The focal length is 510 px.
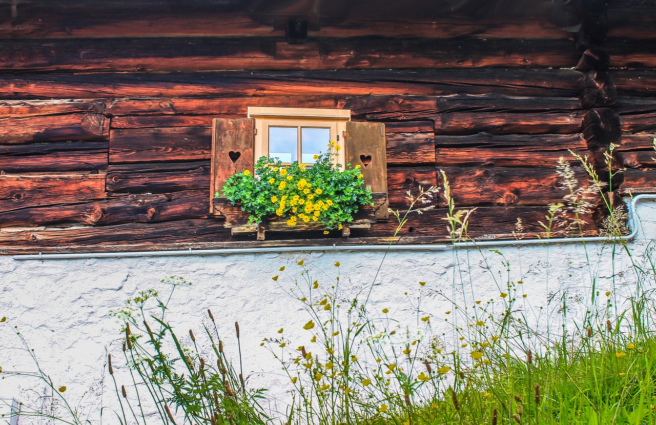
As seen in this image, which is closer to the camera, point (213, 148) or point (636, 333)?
point (636, 333)

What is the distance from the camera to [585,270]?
392 centimetres

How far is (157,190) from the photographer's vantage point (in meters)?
4.22

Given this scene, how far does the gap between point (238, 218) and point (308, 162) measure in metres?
0.77

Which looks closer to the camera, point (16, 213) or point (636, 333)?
point (636, 333)

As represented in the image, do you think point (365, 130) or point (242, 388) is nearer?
point (242, 388)

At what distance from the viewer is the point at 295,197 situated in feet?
12.4

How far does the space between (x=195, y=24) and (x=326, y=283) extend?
8.47 ft

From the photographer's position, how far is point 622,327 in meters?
3.56

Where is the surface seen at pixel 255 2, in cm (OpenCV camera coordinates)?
(-63, -184, 449)

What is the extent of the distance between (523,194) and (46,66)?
426 cm

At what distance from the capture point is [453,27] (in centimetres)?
470

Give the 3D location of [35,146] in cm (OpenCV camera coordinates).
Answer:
(-246, -56, 430)

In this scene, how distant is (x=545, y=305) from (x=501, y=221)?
85 centimetres

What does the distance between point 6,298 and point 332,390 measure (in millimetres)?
3208

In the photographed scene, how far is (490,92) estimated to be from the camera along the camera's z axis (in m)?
4.63

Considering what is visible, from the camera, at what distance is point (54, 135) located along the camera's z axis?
4.30 meters

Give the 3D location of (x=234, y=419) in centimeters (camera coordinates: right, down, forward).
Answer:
(-31, 69, 170)

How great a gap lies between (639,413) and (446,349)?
74.6 inches

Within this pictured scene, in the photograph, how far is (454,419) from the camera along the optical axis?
1711mm

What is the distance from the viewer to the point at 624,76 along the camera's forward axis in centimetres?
471
